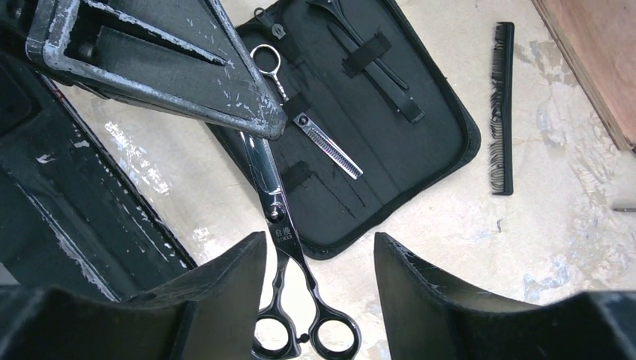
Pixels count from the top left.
Input: Find the distance between pixel (x=351, y=82) and the camera. Use centimetres.
Output: Pixel (x=351, y=82) sits about 28.8 cm away.
Input: Of pixel (x=107, y=238) and pixel (x=445, y=223), which lies nearer to the camera?
Output: Pixel (x=107, y=238), it seems.
Input: What's the depth of pixel (x=72, y=115) in this frame, in centimetres?
Output: Pixel (x=72, y=115) sits about 27.0 cm away.
